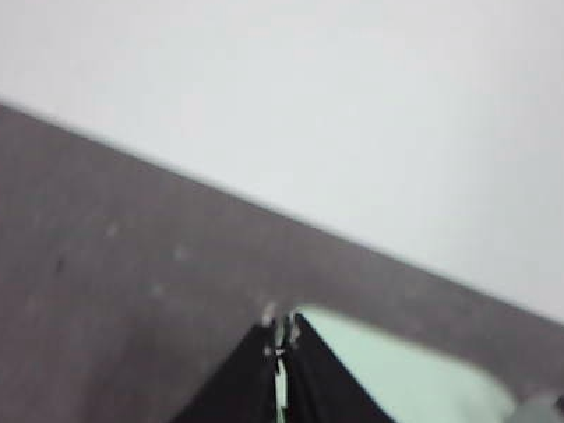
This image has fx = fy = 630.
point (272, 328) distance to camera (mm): 118
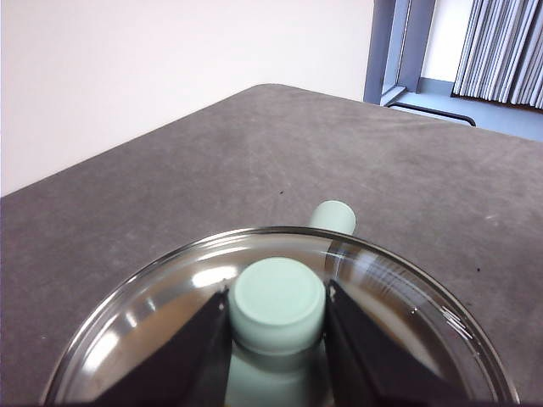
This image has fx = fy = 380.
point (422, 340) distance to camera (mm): 160
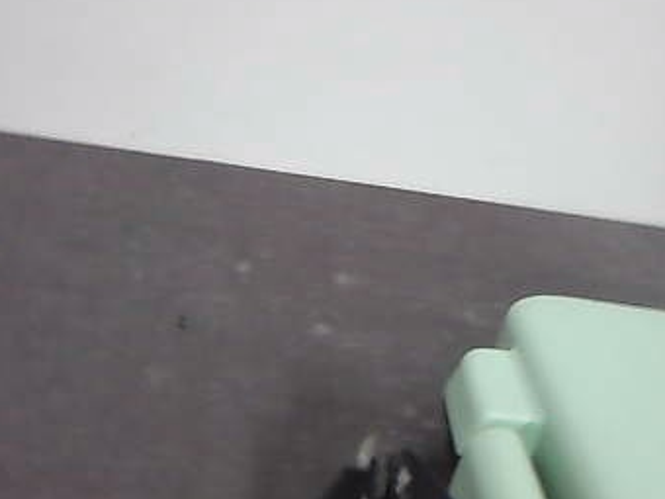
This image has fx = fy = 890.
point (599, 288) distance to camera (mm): 606
